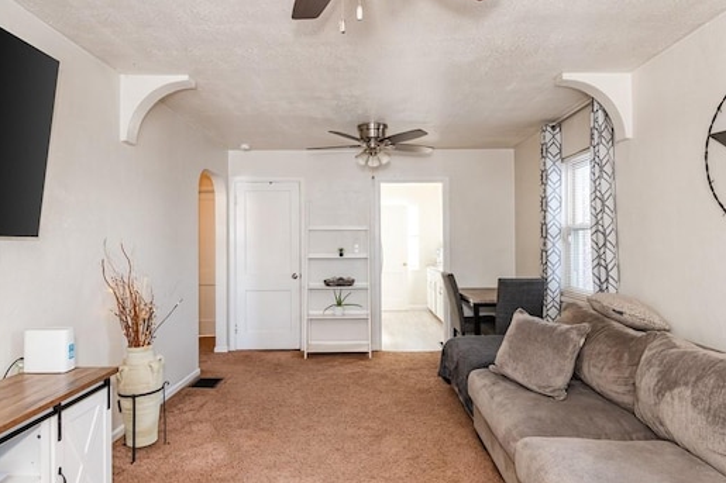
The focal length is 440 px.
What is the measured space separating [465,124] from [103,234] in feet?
10.5

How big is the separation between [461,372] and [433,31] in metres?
2.25

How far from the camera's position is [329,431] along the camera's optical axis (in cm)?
304

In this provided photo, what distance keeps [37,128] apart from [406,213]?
740cm

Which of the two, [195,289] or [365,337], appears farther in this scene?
[365,337]

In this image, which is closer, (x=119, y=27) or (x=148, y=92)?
(x=119, y=27)

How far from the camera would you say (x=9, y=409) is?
1.58 m

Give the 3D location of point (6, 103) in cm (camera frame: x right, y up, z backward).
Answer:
(-148, 57, -188)

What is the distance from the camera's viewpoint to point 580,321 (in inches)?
113

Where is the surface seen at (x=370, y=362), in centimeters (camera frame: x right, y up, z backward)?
(8, -136, -490)

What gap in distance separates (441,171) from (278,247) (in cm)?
223

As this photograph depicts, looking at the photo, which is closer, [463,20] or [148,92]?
[463,20]

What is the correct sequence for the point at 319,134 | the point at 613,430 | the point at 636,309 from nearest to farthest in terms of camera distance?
1. the point at 613,430
2. the point at 636,309
3. the point at 319,134

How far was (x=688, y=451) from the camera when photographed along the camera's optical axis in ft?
5.72

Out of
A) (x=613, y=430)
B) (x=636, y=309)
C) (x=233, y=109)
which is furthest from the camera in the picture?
(x=233, y=109)

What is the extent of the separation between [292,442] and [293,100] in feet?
8.26

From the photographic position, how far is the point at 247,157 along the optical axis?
5.49 m

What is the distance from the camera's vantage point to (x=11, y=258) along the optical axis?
2082 mm

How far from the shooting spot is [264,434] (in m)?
3.01

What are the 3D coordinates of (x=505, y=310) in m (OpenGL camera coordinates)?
(1.19, -0.58, -3.65)

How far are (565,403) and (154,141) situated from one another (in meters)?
3.38

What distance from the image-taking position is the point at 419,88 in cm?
327

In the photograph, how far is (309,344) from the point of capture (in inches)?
207
